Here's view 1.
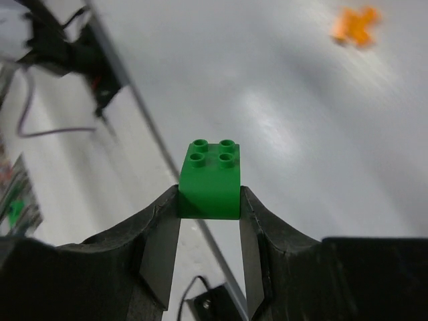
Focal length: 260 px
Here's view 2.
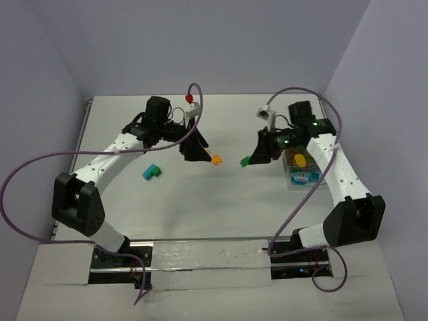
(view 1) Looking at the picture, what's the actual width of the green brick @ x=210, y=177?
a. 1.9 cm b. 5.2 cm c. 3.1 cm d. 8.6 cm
c

